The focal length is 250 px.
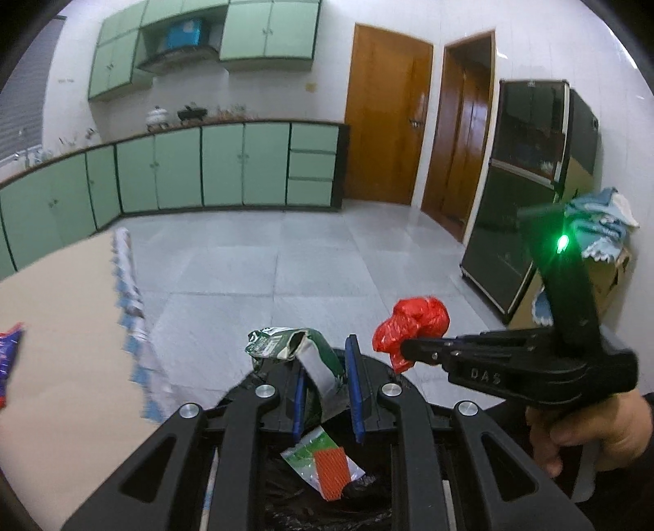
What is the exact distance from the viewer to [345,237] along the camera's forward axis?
5.412ft

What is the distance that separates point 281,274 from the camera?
3.960 feet

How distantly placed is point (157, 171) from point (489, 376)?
2366mm

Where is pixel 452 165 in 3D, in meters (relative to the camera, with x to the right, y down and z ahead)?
(1.299, -1.165, 2.170)

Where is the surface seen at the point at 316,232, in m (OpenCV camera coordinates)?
(-0.069, -0.310, 1.680)

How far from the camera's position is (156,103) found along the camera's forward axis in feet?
5.323

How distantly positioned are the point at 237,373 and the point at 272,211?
151.8cm

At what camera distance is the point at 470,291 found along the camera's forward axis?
4.016 feet

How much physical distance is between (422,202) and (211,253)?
84.87 inches

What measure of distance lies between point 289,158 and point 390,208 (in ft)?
3.790

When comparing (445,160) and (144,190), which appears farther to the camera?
(445,160)

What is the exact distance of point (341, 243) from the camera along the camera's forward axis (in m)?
1.561

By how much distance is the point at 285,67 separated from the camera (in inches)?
64.02

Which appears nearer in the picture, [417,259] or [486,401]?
[486,401]

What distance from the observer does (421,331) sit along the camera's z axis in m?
0.202

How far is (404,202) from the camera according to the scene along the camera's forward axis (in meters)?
2.614

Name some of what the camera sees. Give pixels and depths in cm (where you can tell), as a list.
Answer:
- beige table (61, 327)
- red bag (413, 323): 20.1 cm
- dark fridge (527, 184): 78.7 cm
- cardboard box (609, 278)
- black-lined bin (327, 494)

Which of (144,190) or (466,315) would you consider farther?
(144,190)
